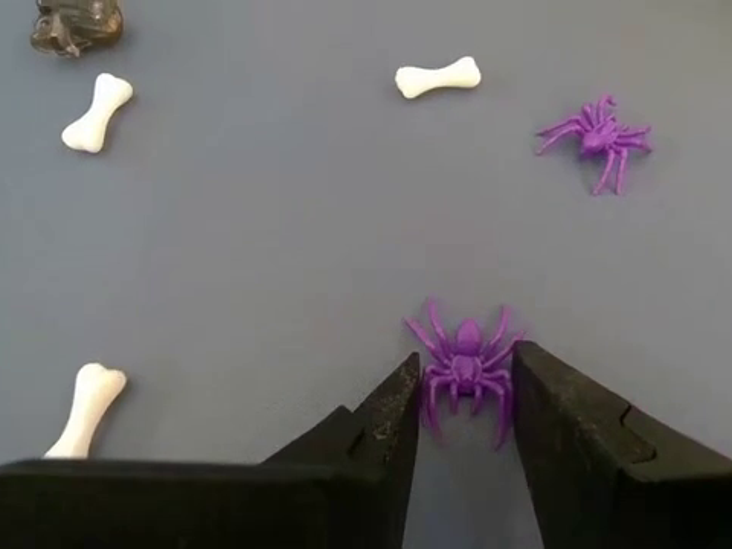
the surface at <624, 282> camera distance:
12cm
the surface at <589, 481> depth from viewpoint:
6cm
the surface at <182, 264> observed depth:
12cm
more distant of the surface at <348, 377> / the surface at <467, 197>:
the surface at <467, 197>
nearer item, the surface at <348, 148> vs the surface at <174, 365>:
the surface at <174, 365>
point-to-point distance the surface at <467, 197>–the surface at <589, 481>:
8cm
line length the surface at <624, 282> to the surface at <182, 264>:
11cm
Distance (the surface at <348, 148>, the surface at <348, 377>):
6cm
